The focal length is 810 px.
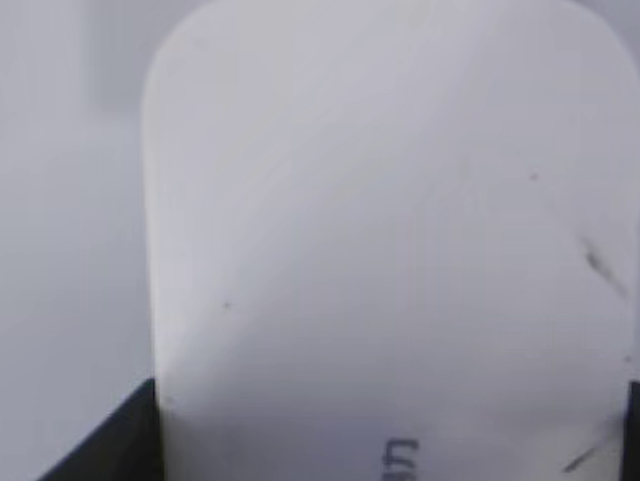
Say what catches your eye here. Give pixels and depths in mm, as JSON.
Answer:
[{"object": "eraser", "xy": [387, 270], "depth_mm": 98}]

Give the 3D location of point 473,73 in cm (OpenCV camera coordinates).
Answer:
(1.8, -1.9, 9.3)

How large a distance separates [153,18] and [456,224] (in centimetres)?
5.8

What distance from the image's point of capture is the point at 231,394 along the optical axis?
0.340ft

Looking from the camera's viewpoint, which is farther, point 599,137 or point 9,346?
point 9,346

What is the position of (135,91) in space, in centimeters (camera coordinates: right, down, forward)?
(-2.8, -2.3, 12.8)

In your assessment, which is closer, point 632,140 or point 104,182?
point 632,140

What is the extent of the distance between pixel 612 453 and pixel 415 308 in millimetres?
32

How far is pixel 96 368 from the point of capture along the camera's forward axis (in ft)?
0.464

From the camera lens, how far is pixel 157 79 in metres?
0.096

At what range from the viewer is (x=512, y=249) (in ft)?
0.315

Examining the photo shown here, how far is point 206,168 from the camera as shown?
98 millimetres

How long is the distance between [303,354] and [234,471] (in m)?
0.019

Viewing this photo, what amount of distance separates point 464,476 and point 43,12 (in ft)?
0.296

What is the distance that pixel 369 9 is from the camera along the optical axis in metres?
0.092

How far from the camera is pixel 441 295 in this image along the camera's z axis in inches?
3.86

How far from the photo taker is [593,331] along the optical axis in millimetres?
98
